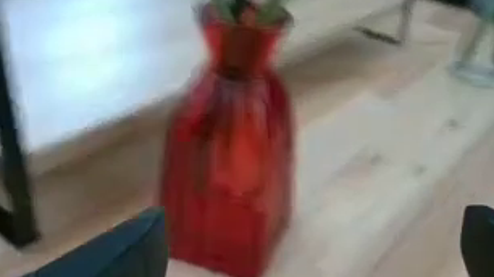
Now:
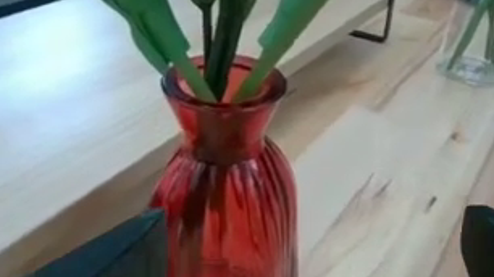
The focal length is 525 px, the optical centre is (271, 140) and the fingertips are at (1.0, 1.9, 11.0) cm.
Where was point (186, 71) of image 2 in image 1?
[215, 0]
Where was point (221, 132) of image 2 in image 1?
[239, 53]
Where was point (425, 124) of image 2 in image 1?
[426, 112]
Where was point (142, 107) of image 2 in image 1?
[172, 63]
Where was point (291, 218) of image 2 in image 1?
[292, 151]
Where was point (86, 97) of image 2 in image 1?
[127, 51]
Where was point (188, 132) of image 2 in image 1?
[212, 51]
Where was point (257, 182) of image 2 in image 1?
[264, 100]
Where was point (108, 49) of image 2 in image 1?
[145, 20]
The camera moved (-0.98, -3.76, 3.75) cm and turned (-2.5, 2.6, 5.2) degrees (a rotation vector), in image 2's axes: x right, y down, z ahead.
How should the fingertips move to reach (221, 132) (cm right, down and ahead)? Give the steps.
Match in image 1: (239, 53)
Lens distortion: small
Corrected for the turn = (239, 53) rotated by (2.5, -2.6, -5.2) degrees = (206, 33)
Shift in y = 33 − 132 = -99 px
Pixels from centre = 33 − 140 = -107 px
Depth = (focal length × move down − pixels from centre × move ahead) / shift = (525 × (-3.76) − (-107) × 3.75) / (-99) = (-1974 − (-401.25)) / (-99) = -1572.75 / (-99) = 15.9 cm
Right of the camera = (x − centre x) × depth / focal length = (221 − 271) × 15.9 / 525 = -1.5 cm
Down from the camera = (y − centre y) × depth / focal length = (132 − 140) × 15.9 / 525 = -0.2 cm
From the fingertips = (right, down, depth) − fingertips = (-1.5, -0.2, 15.9) − (1.0, 1.9, 11.0) = (-2.5, -2.1, 4.9) cm
Would closing now pinch that exact spot? no
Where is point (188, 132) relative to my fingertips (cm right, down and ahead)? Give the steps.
Match in image 1: (212, 51)
Lens distortion: small
Corrected for the turn = (212, 51) rotated by (2.5, -2.6, -5.2) degrees = (178, 34)
Shift in y = 34 − 132 = -98 px
Pixels from centre = 34 − 140 = -106 px
Depth = (focal length × move down − pixels from centre × move ahead) / shift = (525 × (-3.76) − (-106) × 3.75) / (-98) = (-1974 − (-397.5)) / (-98) = -1576.5 / (-98) = 16.1 cm
Right of the camera = (x − centre x) × depth / focal length = (188 − 271) × 16.1 / 525 = -2.5 cm
Down from the camera = (y − centre y) × depth / focal length = (132 − 140) × 16.1 / 525 = -0.2 cm
From the fingertips = (right, down, depth) − fingertips = (-2.5, -0.2, 16.1) − (1.0, 1.9, 11.0) = (-3.5, -2.1, 5.1) cm
Would closing now pinch that exact spot? no
